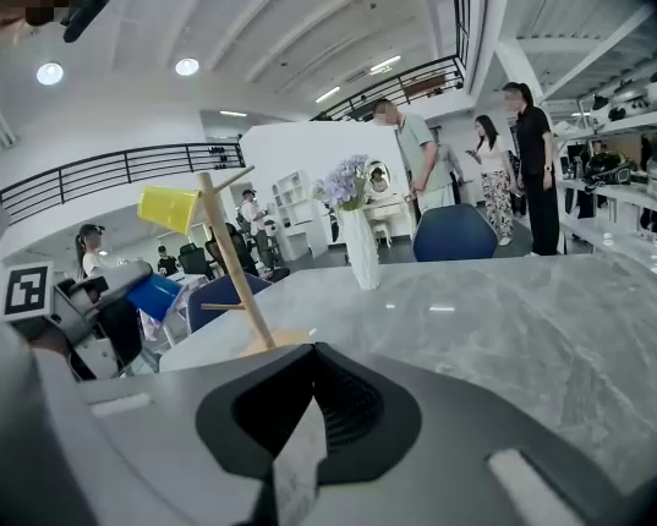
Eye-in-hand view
Along the camera's viewing axis, the surface at 470,171 is 3.62 metres out.
As far as I can tell, the surface at 398,217 is 3.03 metres from the camera.
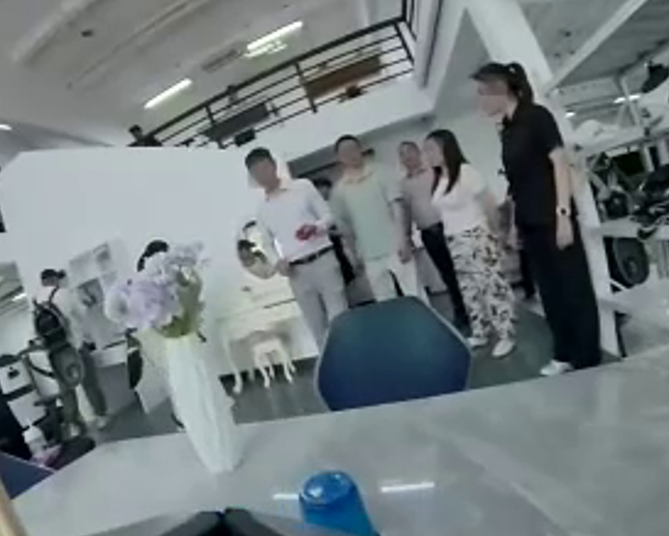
Along the camera's viewing axis, the surface at 64,253 is 3.60 metres out.
As far as I can tell, the surface at 437,434 is 0.47 metres from the camera.
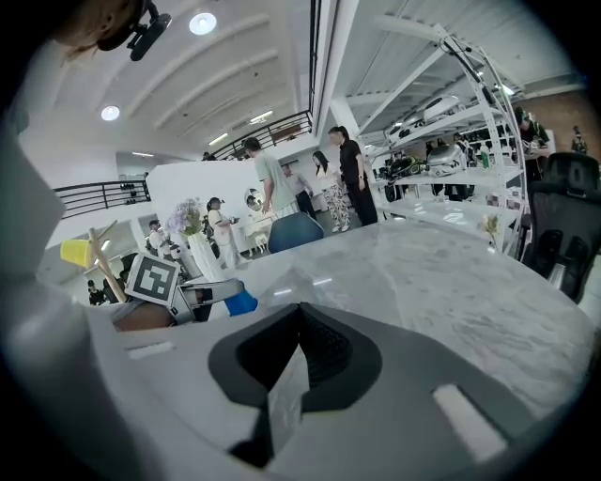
Along the camera's viewing axis, the surface at 320,104 is 2.34 metres out.
As far as I can tell, the surface at 238,130 is 6.00 metres from the camera.
